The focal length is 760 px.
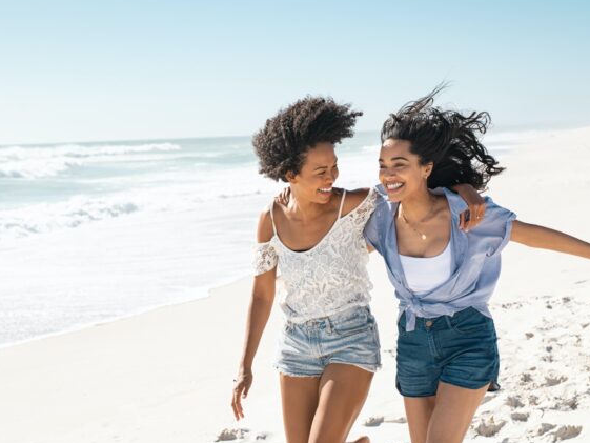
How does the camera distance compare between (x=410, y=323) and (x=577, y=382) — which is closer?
(x=410, y=323)

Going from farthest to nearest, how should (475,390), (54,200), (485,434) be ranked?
1. (54,200)
2. (485,434)
3. (475,390)

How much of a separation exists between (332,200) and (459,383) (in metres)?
1.02

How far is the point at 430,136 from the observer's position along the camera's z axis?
338cm

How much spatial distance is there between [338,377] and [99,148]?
70.9m

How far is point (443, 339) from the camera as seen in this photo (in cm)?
328

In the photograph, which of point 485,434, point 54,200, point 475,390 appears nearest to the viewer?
point 475,390

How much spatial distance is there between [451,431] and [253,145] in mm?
1672

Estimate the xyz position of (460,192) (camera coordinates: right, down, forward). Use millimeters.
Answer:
(738, -132, 3407)

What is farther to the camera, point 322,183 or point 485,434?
point 485,434

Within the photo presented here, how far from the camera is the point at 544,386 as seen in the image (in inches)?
193

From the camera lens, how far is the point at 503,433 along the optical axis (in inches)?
168

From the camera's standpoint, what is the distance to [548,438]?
4.06 metres

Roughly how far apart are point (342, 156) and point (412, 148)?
45632mm

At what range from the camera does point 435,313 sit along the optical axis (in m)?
3.30

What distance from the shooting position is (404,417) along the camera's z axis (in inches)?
189

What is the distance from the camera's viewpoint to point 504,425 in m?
4.38

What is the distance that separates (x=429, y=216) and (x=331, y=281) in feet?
1.74

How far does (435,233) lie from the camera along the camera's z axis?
3367 millimetres

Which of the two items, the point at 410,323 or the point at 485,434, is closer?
the point at 410,323

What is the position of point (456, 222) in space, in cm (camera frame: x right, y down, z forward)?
(70, 0, 332)

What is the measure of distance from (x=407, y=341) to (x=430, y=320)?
160 millimetres

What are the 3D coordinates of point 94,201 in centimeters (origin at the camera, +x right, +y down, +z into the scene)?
(-552, -55, 2103)
